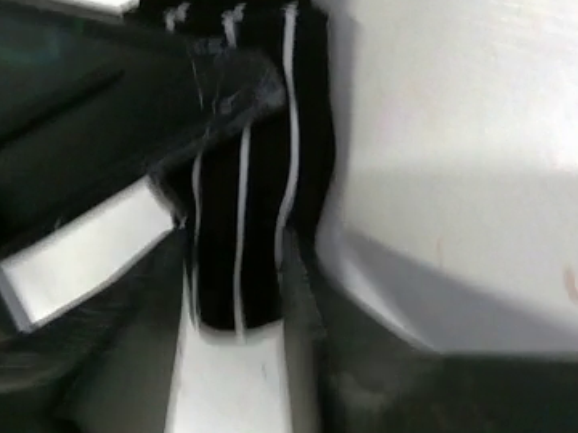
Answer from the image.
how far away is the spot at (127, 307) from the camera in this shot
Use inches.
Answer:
3.8 in.
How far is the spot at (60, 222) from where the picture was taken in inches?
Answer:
5.4 in.
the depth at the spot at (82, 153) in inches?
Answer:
5.4 in.
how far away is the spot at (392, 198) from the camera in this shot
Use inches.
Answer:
5.6 in.
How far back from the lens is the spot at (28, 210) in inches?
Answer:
5.4 in.
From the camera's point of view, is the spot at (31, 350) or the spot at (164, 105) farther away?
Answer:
The spot at (164, 105).
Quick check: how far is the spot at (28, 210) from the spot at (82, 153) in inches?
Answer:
0.7 in.
